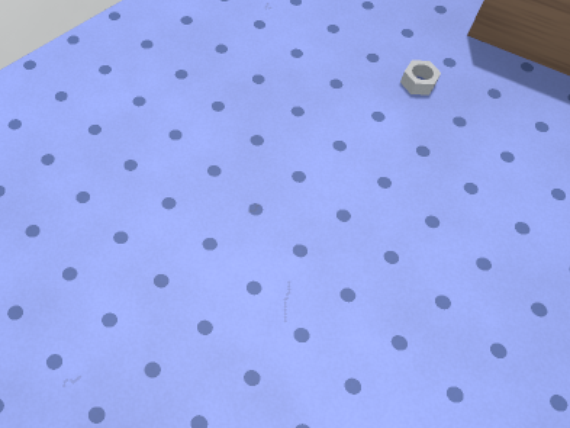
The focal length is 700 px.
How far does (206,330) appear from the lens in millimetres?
174

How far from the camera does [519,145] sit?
220 millimetres

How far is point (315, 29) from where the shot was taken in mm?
236

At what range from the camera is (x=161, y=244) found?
185mm

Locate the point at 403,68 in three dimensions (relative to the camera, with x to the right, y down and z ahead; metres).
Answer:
(0.036, -0.046, 0.231)

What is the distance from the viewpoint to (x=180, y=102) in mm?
212

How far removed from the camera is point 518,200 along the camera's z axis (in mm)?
209

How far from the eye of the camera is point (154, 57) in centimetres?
22.1

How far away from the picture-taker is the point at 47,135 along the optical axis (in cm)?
19.9

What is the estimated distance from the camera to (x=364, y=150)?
0.212 meters
